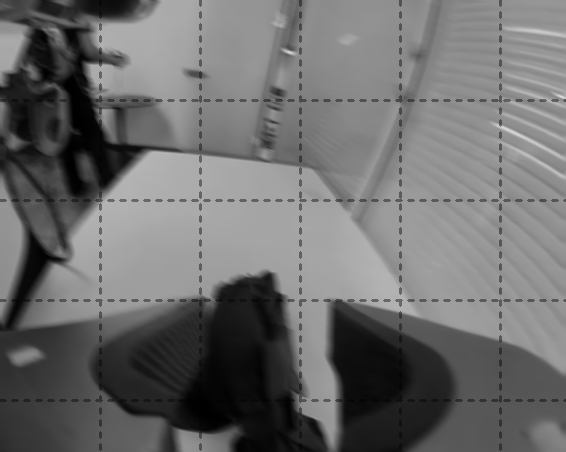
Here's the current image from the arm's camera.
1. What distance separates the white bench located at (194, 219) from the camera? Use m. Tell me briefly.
That's 0.39 m.
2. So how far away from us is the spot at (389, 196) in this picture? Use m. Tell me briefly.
Around 0.42 m.
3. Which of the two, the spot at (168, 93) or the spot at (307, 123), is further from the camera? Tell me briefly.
The spot at (168, 93).
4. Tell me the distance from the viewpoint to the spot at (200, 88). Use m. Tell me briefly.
Somewhere near 1.98 m.
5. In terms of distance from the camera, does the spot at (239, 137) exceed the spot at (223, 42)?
Yes.
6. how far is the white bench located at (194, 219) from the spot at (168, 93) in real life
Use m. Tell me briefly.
The distance is about 2.47 m.
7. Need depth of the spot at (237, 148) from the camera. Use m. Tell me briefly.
Roughly 2.56 m.
